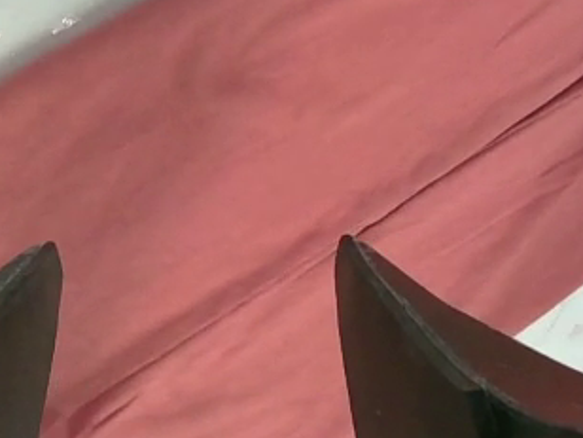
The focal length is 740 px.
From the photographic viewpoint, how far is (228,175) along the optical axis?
0.893 ft

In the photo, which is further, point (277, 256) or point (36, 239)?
point (277, 256)

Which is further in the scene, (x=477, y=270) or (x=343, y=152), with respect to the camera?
(x=477, y=270)

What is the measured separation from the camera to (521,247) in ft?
1.246

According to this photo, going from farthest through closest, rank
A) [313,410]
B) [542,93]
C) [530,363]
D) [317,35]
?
[313,410] > [542,93] > [317,35] > [530,363]

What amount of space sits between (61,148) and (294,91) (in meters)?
0.087

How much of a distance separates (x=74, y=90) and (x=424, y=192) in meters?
0.165

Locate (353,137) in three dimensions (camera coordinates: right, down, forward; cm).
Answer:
(2.4, -3.2, 29.4)

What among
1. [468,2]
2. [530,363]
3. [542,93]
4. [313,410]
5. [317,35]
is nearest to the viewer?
[530,363]

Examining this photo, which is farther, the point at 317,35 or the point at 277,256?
the point at 277,256

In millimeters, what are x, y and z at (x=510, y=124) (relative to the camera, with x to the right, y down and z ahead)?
(95, -42, 337)

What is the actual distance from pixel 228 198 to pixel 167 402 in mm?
94

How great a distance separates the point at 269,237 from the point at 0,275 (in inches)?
7.11

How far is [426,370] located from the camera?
9.5 cm

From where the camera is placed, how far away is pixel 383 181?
31.4 cm

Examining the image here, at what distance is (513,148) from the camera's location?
0.345m

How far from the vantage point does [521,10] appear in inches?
12.17

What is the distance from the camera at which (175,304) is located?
288 millimetres

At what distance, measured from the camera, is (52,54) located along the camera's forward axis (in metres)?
0.217

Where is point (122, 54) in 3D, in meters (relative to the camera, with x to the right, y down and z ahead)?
(-0.054, -0.052, 0.229)

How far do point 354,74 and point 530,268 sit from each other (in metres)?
0.164

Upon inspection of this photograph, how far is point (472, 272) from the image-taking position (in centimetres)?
37.1
